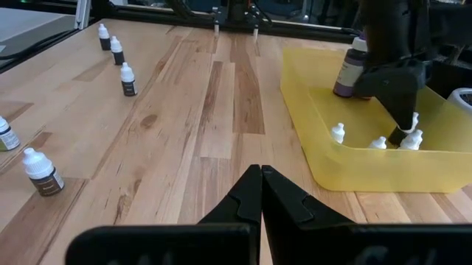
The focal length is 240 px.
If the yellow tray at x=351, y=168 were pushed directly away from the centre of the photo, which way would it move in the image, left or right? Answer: right
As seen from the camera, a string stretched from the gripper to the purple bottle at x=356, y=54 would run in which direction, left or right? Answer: right
